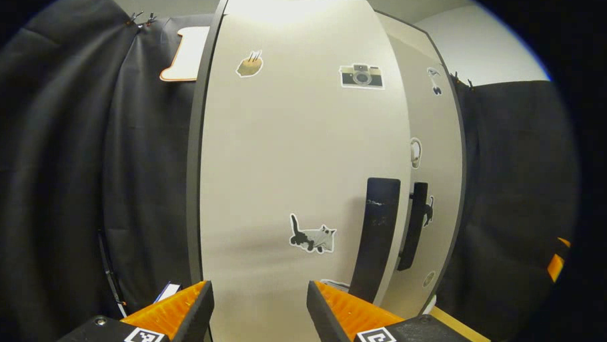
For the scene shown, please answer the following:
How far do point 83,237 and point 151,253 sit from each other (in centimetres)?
25.5

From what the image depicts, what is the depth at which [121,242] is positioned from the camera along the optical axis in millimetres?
456

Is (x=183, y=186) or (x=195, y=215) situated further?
(x=183, y=186)

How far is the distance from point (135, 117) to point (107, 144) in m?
0.137

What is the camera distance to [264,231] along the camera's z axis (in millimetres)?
250

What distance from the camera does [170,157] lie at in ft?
1.846

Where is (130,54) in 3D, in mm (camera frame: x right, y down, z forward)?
(-604, -540, 486)

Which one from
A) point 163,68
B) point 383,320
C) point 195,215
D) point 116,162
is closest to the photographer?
point 383,320

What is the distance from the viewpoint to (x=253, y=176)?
25.0 centimetres

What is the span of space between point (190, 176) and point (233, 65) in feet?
0.608

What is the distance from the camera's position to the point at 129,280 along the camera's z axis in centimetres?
44.7

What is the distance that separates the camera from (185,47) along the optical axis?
21.60 inches

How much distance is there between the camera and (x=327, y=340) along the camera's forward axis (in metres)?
0.078

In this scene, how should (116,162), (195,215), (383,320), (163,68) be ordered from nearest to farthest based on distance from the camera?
(383,320) → (195,215) → (116,162) → (163,68)

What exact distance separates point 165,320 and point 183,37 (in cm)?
88.6

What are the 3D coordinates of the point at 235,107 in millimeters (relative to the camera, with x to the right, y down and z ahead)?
(-82, -93, 252)

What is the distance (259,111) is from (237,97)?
1.50 inches

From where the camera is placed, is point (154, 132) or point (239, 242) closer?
point (239, 242)

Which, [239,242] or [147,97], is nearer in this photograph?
[239,242]

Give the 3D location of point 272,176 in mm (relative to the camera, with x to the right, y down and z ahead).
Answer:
(-37, 8, 251)

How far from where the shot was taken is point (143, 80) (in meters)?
0.522

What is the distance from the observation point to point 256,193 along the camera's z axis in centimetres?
25.0

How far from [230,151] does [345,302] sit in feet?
0.723
